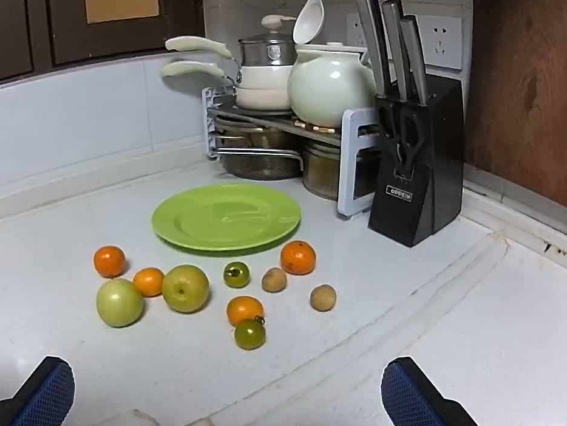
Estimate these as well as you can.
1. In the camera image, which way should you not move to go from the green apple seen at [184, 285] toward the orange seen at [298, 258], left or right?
left
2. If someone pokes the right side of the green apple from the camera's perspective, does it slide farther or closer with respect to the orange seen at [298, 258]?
farther
